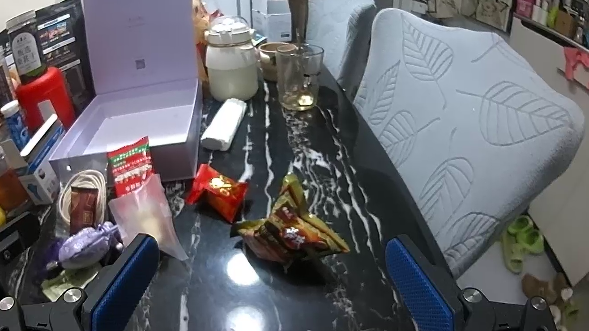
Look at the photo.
Query: Suppose scene points in front of the lens get negative z values. Which object's z is the minimum of the two, the white jar at (232, 64) or the red snack packet at (224, 193)?
Result: The white jar.
Query: Scanning the photo bottom row first and moving up, which gets encountered earlier, the red snack packet at (224, 193) or the white jar at (232, 64)?
Result: The red snack packet.
